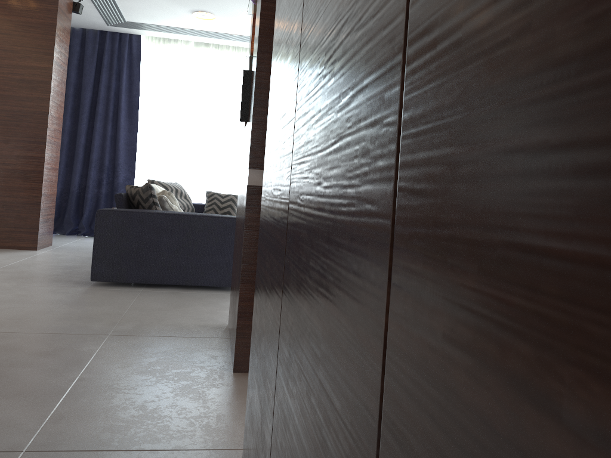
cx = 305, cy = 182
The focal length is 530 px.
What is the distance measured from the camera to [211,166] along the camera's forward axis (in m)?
6.86

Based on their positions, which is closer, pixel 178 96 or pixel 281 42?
pixel 281 42

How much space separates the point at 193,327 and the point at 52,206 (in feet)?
10.9

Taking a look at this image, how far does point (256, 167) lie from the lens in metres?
1.99

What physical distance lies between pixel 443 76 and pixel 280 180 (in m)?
0.69

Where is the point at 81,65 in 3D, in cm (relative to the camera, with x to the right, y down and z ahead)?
(-279, -145, 656)

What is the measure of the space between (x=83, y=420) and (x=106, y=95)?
569 centimetres

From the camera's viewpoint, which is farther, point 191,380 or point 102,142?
point 102,142

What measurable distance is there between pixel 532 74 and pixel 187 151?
22.2 ft

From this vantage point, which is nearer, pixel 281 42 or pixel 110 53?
pixel 281 42

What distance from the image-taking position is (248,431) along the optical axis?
3.96 ft

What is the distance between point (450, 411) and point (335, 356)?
9.1 inches

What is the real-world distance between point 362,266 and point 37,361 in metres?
1.93

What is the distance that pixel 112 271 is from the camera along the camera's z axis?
11.2 feet

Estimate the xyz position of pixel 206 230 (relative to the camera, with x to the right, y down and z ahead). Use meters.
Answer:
(-0.66, 0.32, 3.52)

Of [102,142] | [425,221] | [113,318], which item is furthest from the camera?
[102,142]

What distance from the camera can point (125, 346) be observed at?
7.14 ft

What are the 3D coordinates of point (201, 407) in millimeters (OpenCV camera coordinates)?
(-320, 696, 1629)

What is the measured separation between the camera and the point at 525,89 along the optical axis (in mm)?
208

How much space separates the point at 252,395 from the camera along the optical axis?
1175 millimetres

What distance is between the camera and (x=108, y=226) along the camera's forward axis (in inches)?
134

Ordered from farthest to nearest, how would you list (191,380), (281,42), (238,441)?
(191,380) → (238,441) → (281,42)

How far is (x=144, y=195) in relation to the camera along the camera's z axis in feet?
11.8
